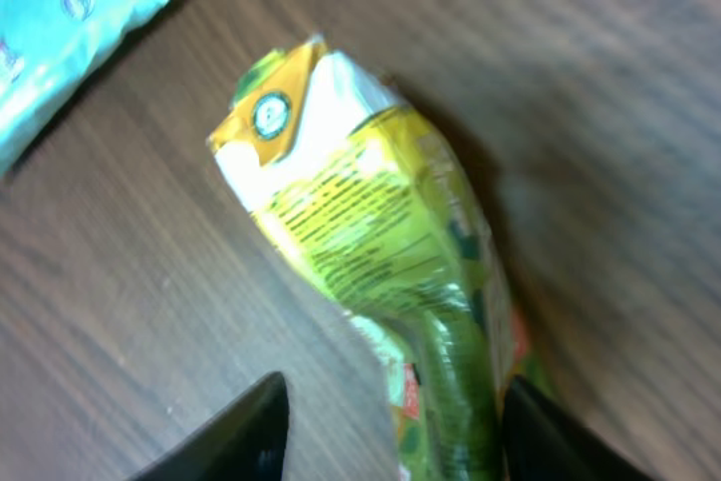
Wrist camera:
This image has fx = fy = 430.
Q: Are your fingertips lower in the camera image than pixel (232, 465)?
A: no
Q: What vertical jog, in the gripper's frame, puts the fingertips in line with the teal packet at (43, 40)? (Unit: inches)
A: up 2.8 in
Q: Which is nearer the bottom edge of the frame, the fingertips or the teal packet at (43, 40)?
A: the fingertips
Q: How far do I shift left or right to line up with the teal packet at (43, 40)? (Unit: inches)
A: left 5.0 in
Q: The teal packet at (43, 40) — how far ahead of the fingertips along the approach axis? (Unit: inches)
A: 3.9 in
